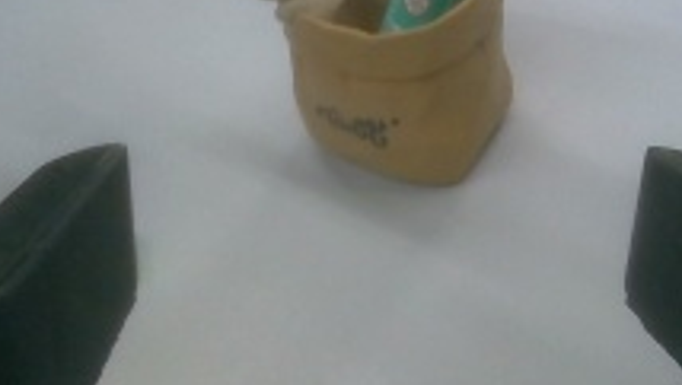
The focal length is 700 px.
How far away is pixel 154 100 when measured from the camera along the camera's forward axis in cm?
35.2

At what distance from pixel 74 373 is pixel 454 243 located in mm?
186

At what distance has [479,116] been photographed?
25.1 cm

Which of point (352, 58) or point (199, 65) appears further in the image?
point (199, 65)

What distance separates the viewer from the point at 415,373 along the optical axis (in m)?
0.23

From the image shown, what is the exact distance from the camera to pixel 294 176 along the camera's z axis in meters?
0.29

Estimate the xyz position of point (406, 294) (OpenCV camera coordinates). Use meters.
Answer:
(0.022, 0.035, 0.244)

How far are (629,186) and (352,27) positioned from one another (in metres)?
0.12

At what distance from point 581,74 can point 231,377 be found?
18.4 cm

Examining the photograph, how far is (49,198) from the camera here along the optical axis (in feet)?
0.27

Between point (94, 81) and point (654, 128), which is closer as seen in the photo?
point (654, 128)

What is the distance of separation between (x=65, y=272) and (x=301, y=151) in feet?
0.75

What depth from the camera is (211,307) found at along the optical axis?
0.26 m

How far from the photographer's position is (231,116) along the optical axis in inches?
12.93

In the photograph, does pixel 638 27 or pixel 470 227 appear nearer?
pixel 470 227

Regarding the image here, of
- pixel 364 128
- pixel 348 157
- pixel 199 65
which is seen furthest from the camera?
pixel 199 65

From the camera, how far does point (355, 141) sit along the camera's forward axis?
0.26 meters

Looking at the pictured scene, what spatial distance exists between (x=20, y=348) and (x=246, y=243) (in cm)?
20.8

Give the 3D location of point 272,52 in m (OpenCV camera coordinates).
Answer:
(-0.036, -0.073, 0.352)

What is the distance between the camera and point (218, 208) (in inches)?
11.50

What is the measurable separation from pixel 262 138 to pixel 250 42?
0.07 meters

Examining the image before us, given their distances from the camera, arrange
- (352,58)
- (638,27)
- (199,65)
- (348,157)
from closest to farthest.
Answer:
(352,58) < (348,157) < (638,27) < (199,65)

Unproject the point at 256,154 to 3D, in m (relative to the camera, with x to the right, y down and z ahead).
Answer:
(-0.038, -0.017, 0.307)
